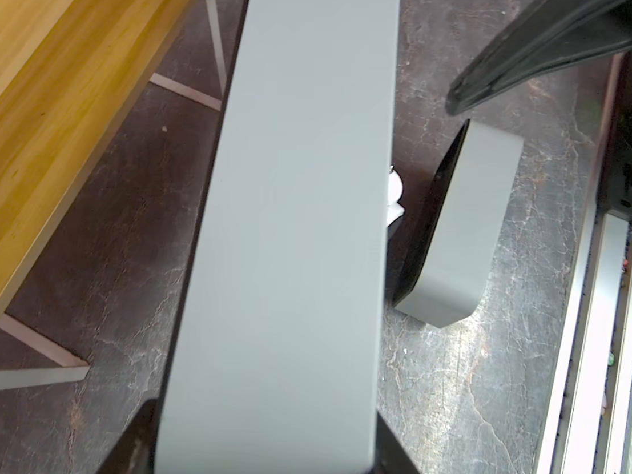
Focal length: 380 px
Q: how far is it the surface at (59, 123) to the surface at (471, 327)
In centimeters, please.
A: 37.3 centimeters.
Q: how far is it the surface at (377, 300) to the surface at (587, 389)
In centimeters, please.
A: 38.6 centimeters.
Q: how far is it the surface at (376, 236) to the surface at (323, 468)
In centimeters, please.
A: 4.3 centimeters.
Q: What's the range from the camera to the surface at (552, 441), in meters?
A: 0.370 meters.
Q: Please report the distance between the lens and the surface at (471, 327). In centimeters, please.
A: 38.6 centimeters.
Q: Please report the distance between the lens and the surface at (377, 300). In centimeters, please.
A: 8.4 centimeters.
